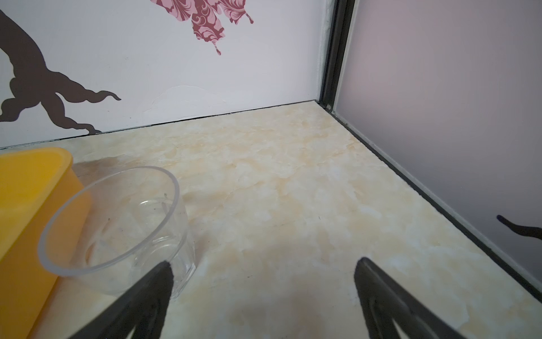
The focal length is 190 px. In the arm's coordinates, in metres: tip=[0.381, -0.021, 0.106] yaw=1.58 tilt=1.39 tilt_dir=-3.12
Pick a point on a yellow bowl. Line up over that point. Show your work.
Yellow bowl: pixel (40, 181)
Where the gripper would land: (267, 328)
Error right in the picture ≈ -0.270 m
Error up in the picture ≈ 0.126 m
Picture right, in the arm's axes = (cos(yaw), sin(yaw)) = (cos(1.58), sin(1.58)) = (-0.009, 1.000)
Picture up, in the arm's axes = (-sin(yaw), cos(yaw)) = (-1.000, -0.009)
Move = error right * picture right + error up * picture up = -0.270 * (-0.009, 1.000) + 0.126 * (-1.000, -0.009) = (-0.124, -0.271) m
Goal = tip + move = (0.381, -0.021) + (-0.124, -0.271) = (0.257, -0.292) m
Length of the move = sqrt((-0.124)^2 + (-0.271)^2) = 0.298 m
Lined up already (within 0.02 m)? 0.298 >= 0.02, so no
